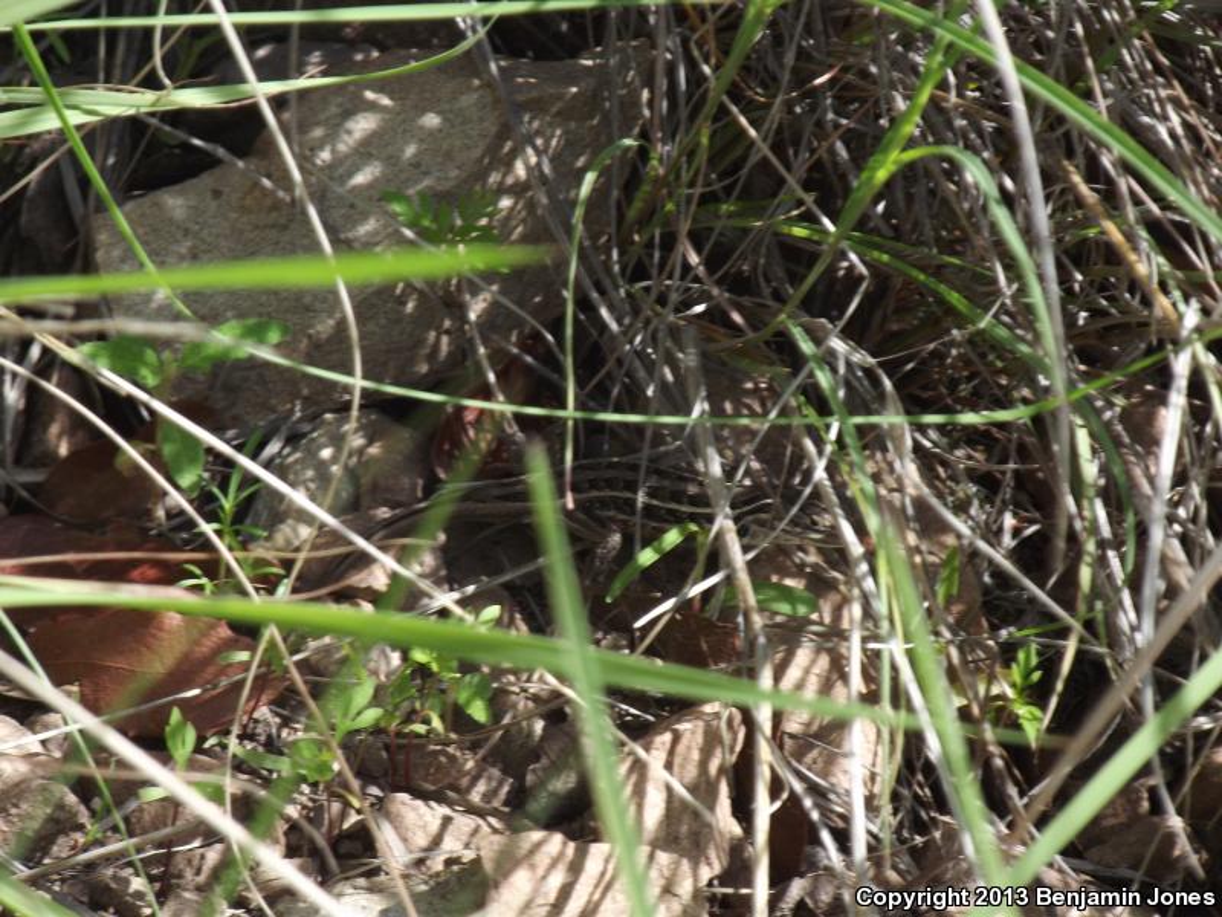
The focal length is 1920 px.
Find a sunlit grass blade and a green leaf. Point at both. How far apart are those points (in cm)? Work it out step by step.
Sunlit grass blade: at (649, 557), depth: about 54.3 cm
Green leaf: at (231, 352), depth: about 52.8 cm
Gap across the image: about 12.9 cm
Depth gap = 54.3 - 52.8 = 1.5 cm
Distance = sqrt(gap across the image^2 + depth gap^2) = sqrt(12.9^2 + 1.5^2) = 13.0 cm
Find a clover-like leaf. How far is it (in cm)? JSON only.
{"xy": [127, 359], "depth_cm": 54.5}
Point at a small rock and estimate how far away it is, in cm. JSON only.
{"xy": [345, 193], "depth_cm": 61.6}
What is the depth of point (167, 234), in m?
0.609
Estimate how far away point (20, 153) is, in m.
0.614
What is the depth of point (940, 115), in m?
0.575
